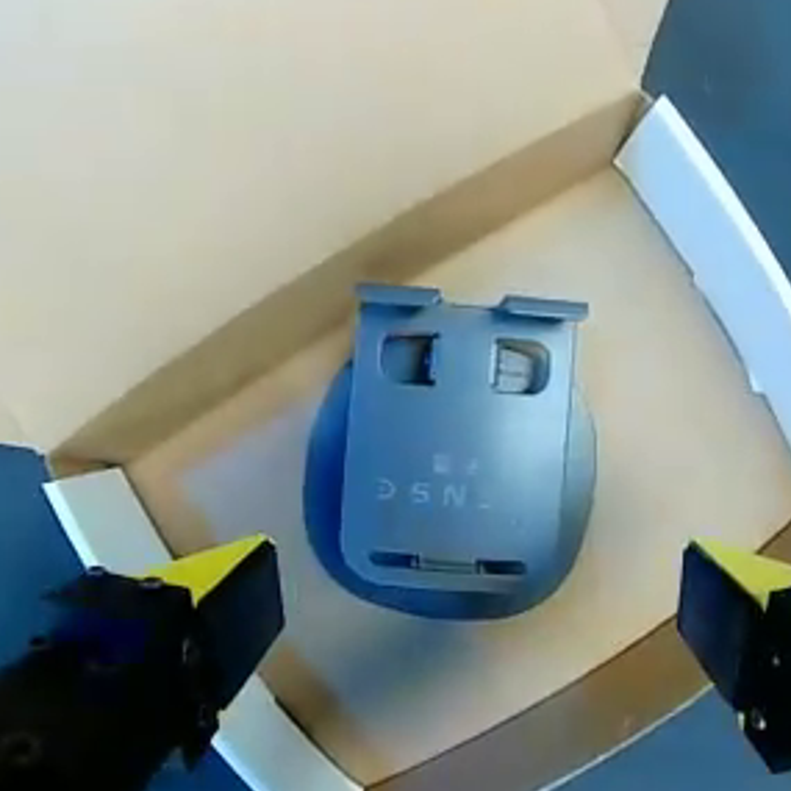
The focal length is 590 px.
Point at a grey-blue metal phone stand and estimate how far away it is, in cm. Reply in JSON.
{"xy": [453, 464], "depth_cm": 14.3}
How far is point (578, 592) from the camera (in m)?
0.163
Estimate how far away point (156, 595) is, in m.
0.069
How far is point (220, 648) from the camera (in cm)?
7.7
